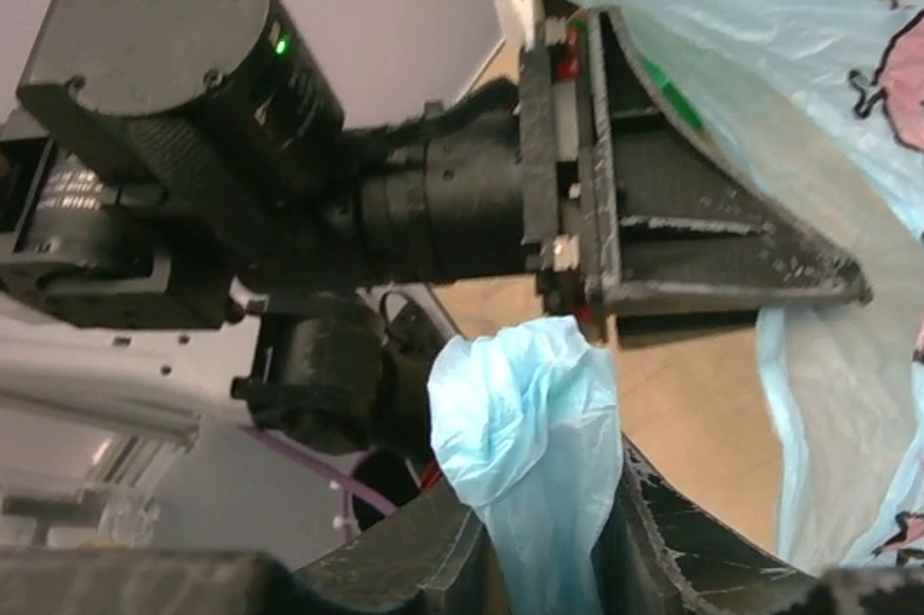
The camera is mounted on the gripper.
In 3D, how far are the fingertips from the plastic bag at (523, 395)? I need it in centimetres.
5.0 cm

